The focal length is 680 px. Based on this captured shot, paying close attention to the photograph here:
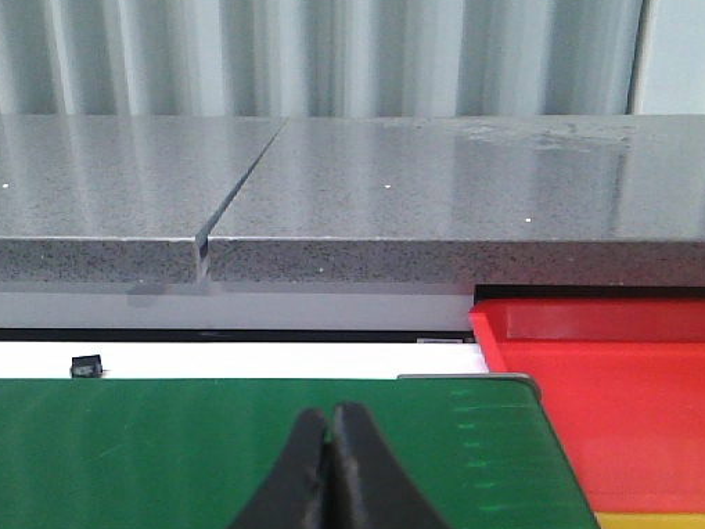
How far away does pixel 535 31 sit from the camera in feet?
3.481

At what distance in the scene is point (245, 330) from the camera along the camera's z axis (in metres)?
0.583

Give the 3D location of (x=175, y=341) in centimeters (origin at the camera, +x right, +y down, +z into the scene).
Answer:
(-15.2, 6.6, 58.1)

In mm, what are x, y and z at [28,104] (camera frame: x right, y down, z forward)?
(-544, -268, 1140)

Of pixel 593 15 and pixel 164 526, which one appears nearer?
pixel 164 526

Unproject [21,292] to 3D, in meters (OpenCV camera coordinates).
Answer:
(-0.276, 0.024, 0.563)

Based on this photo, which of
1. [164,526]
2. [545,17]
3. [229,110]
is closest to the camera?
[164,526]

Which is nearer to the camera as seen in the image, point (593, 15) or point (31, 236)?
point (31, 236)

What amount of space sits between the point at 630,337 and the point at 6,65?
1029 mm

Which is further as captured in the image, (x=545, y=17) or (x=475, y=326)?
(x=545, y=17)

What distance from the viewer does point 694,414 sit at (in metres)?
0.472

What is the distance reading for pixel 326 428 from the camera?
103 millimetres

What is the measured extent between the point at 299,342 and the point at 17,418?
265 millimetres

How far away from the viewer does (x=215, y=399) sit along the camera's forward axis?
365 millimetres

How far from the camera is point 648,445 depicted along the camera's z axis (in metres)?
0.439

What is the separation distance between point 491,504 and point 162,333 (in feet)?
1.203

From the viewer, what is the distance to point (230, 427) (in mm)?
341

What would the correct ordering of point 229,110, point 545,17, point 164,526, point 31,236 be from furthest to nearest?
point 229,110 > point 545,17 > point 31,236 > point 164,526

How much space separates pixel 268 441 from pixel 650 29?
0.968 metres

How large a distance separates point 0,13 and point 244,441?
3.358ft

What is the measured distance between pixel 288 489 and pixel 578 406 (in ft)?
1.431

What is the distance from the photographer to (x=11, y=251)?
0.535 metres

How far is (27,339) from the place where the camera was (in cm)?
58.4
